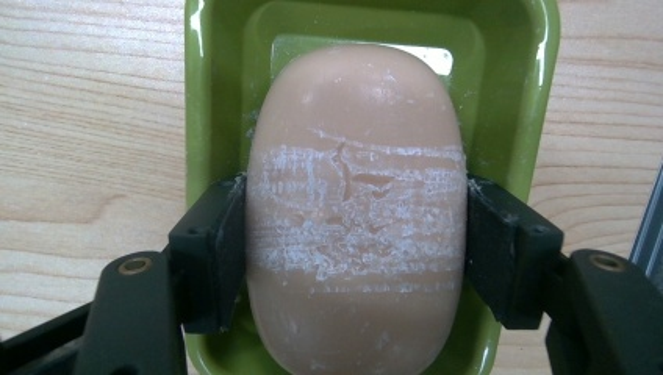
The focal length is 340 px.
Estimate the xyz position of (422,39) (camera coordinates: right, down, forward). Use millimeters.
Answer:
(30, -49, 111)

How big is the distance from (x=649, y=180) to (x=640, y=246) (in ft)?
0.083

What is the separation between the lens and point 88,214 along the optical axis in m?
0.130

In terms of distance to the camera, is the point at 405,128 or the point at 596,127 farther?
the point at 596,127

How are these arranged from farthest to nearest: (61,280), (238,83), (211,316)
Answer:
1. (61,280)
2. (238,83)
3. (211,316)

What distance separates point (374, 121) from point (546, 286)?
1.90 inches

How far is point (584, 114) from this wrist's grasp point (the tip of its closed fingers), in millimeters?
89

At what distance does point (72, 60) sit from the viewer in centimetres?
11.9

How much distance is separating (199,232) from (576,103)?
13.2cm

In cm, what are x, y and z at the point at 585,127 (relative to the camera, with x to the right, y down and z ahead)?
(9.2, -2.2, 12.2)

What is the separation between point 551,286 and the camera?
0.067 metres

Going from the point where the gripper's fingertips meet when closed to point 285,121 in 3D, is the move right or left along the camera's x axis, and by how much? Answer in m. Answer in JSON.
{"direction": "left", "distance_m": 0.019}

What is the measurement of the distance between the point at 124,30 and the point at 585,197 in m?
0.177

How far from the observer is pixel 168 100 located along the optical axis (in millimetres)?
121

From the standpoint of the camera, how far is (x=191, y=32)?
77 millimetres

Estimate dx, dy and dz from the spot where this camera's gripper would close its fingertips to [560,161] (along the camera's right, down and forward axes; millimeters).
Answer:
(76, -16, 12)

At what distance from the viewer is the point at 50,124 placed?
123mm

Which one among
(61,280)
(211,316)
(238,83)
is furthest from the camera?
(61,280)

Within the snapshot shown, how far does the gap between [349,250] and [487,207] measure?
0.033 metres

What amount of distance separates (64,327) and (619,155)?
0.171 meters

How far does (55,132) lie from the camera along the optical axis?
4.87 inches

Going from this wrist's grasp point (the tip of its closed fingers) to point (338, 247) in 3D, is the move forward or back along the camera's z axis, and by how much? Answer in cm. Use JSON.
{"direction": "back", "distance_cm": 4.0}

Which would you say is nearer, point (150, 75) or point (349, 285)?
point (349, 285)

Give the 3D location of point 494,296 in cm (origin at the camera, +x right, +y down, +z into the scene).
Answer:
(3.6, 2.4, 7.4)

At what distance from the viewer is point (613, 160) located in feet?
0.408

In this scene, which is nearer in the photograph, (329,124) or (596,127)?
(329,124)

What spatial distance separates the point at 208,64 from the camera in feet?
0.261
